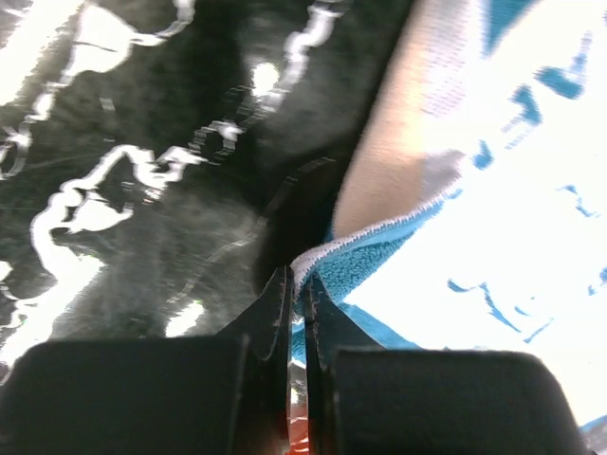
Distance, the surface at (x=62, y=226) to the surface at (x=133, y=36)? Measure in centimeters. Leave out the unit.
7.5
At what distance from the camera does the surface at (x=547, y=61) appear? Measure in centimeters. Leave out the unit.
14.8
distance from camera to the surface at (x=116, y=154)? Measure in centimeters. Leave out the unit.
12.6
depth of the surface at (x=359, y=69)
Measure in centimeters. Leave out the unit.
13.1
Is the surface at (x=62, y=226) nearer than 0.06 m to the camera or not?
No
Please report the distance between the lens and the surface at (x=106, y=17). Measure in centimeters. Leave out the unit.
10.2
